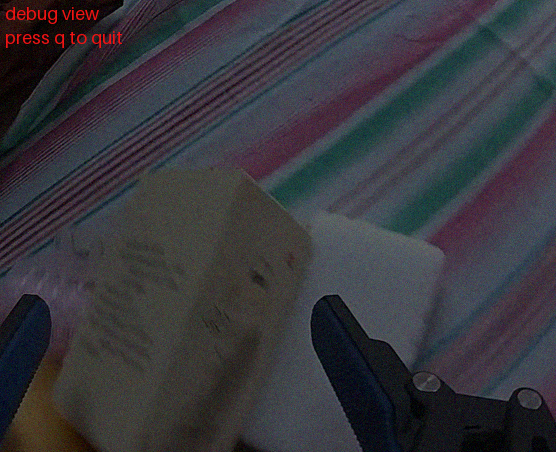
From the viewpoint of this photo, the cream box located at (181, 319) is 4.3 inches away.
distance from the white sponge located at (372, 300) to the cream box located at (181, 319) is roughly 2.9 inches
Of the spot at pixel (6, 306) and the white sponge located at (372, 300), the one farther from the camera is the spot at pixel (6, 306).
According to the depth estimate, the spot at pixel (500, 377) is 5.7 inches from the camera.
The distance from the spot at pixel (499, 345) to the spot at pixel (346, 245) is 3.3 inches.
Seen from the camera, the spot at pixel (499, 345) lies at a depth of 5.9 inches.
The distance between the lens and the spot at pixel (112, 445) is 3.9 inches.
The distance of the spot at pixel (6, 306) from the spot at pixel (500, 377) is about 9.8 inches.
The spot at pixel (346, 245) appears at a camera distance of 6.1 inches.
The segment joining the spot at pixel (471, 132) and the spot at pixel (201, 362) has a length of 6.3 inches.
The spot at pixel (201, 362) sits 4.5 inches from the camera.
